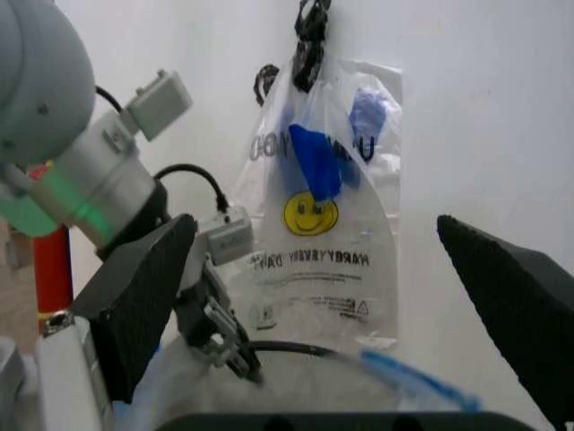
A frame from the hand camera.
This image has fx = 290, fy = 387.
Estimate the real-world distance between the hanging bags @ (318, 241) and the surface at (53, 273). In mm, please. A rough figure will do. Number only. 864
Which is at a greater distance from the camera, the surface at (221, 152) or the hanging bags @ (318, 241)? surface at (221, 152)
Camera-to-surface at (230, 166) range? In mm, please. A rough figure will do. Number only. 587
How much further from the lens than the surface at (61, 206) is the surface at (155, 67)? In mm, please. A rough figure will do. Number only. 449
